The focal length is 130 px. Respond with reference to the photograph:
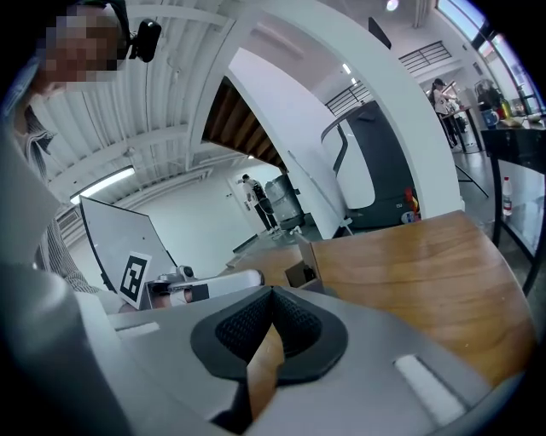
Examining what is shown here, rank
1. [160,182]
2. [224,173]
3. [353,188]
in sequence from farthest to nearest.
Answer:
[224,173] > [160,182] > [353,188]

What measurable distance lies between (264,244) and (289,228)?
0.646 m

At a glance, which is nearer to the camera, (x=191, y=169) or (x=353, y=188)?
(x=353, y=188)

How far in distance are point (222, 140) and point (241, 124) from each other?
0.519 m

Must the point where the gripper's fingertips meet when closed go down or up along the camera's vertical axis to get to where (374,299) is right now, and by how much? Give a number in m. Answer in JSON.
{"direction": "down", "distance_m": 0.087}

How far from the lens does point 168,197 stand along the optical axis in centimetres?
265.8

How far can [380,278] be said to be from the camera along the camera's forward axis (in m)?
0.203

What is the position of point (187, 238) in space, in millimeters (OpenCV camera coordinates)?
(-2067, 435, 2755)

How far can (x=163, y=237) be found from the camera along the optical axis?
2.455 meters

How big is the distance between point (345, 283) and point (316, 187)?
92.1cm

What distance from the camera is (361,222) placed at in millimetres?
1105

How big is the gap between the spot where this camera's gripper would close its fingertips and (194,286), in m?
0.079

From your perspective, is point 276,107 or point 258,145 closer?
point 276,107

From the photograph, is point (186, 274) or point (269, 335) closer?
point (186, 274)

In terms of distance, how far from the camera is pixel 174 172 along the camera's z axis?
2.595 metres

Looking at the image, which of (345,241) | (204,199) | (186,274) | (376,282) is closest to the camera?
(186,274)

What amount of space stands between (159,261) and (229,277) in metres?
1.679

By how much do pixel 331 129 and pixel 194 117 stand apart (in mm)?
1808

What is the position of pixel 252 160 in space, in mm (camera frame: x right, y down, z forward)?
(-710, -2106, 4224)

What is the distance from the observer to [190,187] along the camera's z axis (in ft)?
9.873

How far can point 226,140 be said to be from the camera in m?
2.237

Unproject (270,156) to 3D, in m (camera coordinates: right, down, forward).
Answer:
(-0.076, -1.492, 2.789)

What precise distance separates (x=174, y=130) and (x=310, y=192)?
223.9 centimetres

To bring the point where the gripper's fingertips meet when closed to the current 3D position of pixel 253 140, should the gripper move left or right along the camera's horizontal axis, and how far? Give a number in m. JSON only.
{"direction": "left", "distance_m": 0.376}

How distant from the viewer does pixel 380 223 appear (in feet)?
3.082

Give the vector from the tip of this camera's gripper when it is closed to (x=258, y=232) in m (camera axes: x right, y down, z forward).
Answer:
(-0.429, 0.316, 3.763)

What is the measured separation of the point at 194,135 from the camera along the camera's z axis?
1.707 metres
